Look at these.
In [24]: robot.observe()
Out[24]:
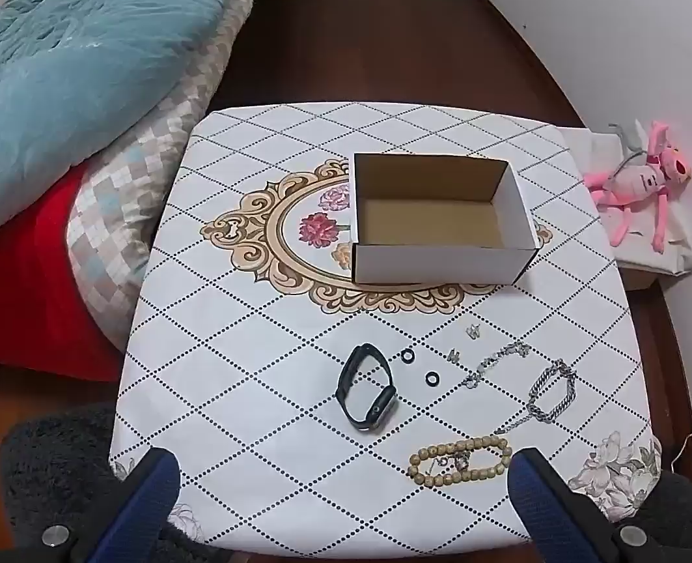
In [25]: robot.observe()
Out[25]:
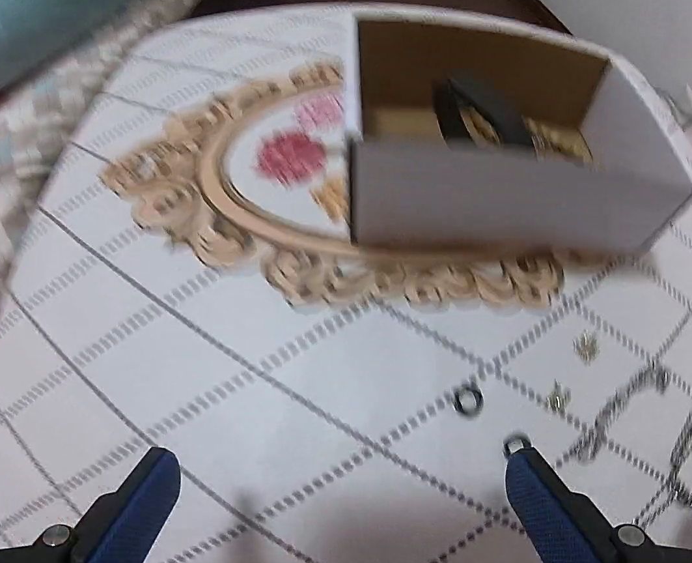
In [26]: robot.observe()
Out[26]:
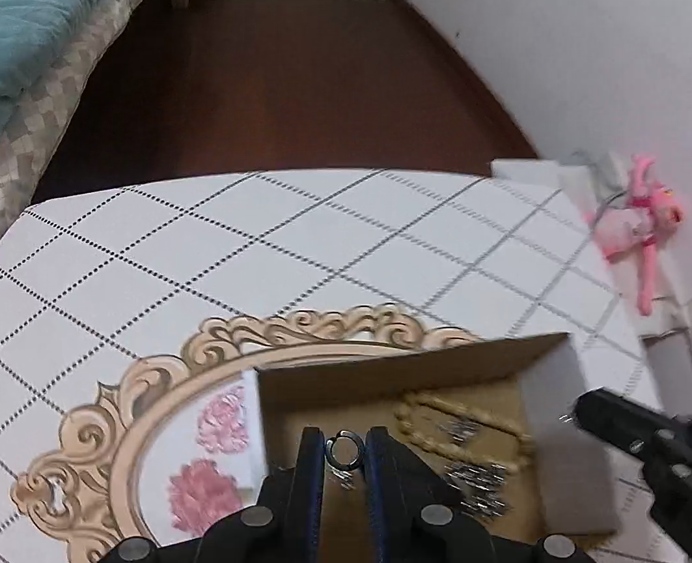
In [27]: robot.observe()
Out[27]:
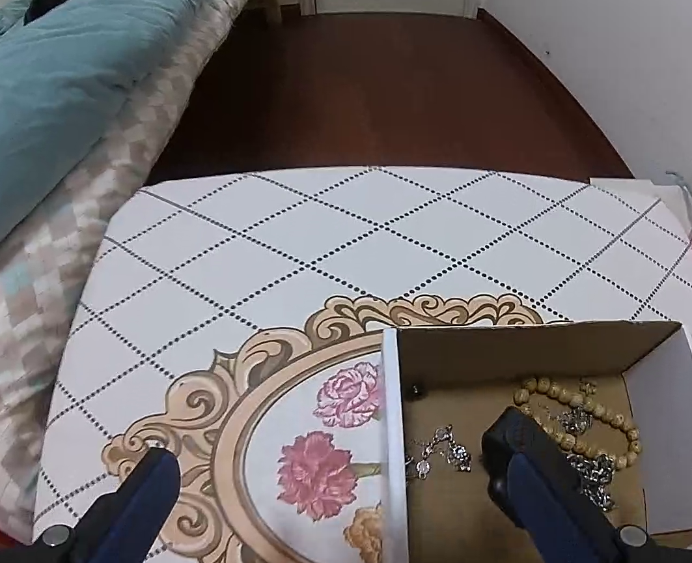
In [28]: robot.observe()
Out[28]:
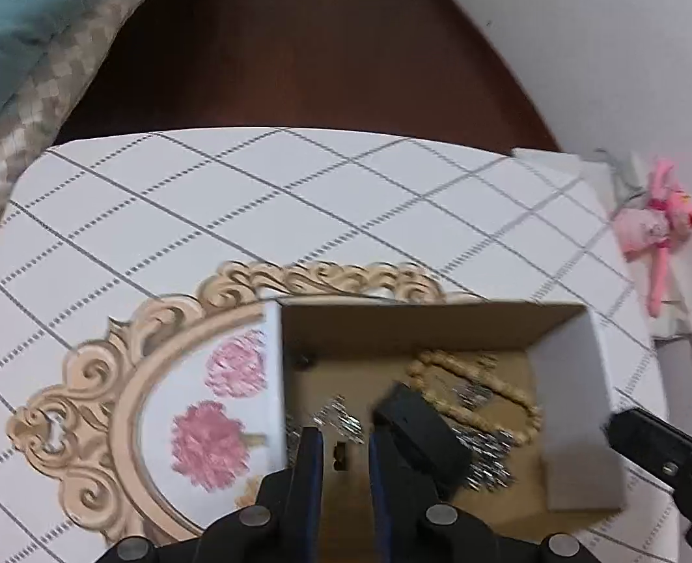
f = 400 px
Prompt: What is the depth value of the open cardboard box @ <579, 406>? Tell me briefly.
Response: Around 19.2 centimeters.

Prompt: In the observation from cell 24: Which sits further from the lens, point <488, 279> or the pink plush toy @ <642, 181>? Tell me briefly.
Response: That's the pink plush toy @ <642, 181>.

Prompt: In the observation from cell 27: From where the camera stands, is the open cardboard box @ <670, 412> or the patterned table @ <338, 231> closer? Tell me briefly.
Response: Looks like the open cardboard box.

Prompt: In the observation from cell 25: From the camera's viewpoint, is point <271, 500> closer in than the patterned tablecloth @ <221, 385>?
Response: yes

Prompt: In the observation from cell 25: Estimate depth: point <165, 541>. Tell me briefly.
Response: Close to 13.2 centimeters.

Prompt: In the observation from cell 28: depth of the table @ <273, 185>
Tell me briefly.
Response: That's 27.5 centimeters.

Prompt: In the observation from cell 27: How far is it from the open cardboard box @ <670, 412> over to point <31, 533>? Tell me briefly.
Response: Roughly 45.2 centimeters.

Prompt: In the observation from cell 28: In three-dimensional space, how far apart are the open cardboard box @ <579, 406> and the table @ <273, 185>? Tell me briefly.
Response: The distance is about 24.4 centimeters.

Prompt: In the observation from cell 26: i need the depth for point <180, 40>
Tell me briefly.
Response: It's 124.8 centimeters away.

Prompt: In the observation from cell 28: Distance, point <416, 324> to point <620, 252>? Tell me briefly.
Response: Close to 27.2 centimeters.

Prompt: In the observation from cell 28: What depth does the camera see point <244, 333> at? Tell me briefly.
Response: 22.2 centimeters.

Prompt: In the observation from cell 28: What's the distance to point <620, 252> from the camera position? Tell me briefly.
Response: I'd say 32.5 centimeters.

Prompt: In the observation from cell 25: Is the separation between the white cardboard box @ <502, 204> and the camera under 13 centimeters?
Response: no

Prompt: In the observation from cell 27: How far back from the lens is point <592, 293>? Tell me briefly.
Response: It's roughly 25.4 centimeters from the lens.

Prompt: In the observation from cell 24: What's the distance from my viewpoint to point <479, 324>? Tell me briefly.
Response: 37.6 centimeters from the camera.

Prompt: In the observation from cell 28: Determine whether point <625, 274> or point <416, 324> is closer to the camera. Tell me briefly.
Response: Point <416, 324>, by the look of it.

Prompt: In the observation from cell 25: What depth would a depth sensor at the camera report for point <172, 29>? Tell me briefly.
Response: Close to 33.5 centimeters.

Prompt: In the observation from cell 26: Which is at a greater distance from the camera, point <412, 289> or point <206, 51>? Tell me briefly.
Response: I think point <206, 51>.

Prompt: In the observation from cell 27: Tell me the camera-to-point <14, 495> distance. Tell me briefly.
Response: 18.3 centimeters.

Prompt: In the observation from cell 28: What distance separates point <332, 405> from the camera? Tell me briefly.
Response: That's 21.0 centimeters.

